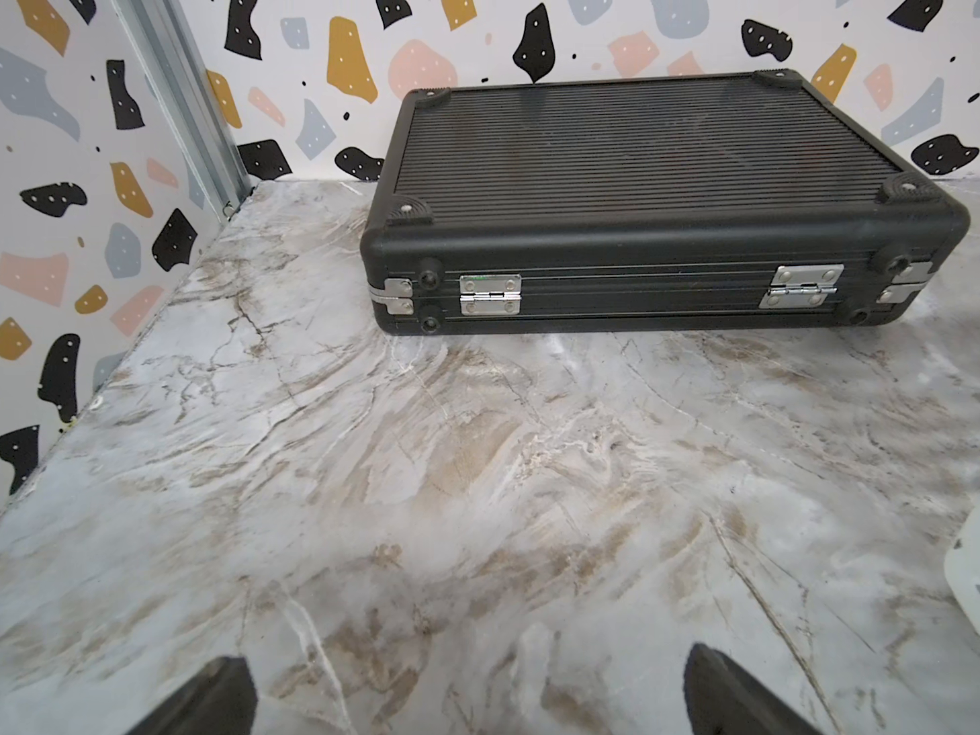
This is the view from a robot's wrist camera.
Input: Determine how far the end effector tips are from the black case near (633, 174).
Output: 25.3 centimetres.
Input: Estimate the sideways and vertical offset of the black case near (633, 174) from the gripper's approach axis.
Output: Right 9.1 centimetres; up 8.8 centimetres.
